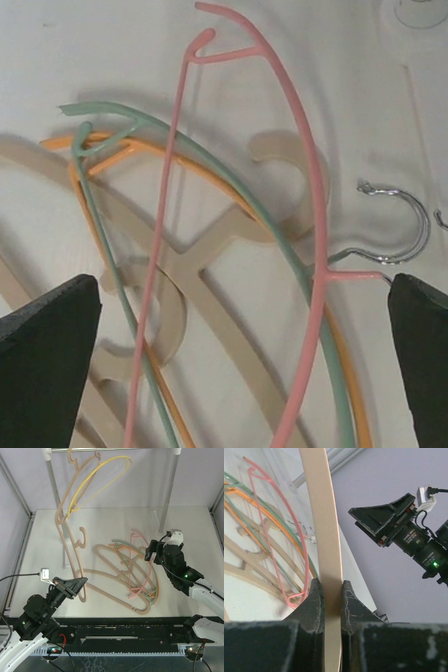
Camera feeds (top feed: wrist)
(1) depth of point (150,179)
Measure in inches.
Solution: roughly 15.2 inches
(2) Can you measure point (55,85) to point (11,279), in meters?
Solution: roughly 0.170 meters
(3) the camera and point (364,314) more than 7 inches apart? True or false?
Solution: true
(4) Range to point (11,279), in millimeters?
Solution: roughly 379 millimeters
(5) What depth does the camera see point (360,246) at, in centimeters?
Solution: roughly 32.6 centimeters
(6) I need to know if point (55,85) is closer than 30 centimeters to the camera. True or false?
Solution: false
